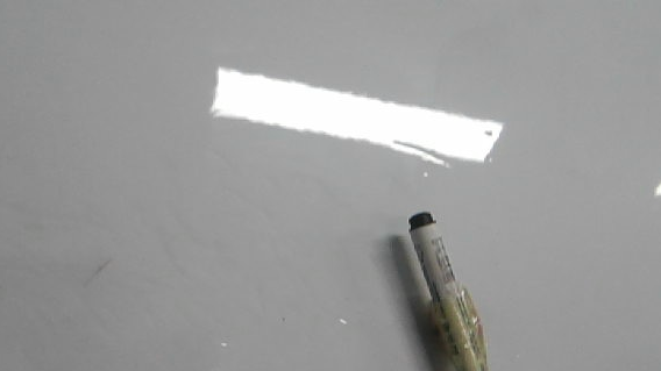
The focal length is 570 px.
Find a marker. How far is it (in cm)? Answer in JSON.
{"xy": [460, 325], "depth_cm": 30.3}
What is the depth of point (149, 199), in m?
0.286
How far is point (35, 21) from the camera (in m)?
0.282
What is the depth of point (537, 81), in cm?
37.9
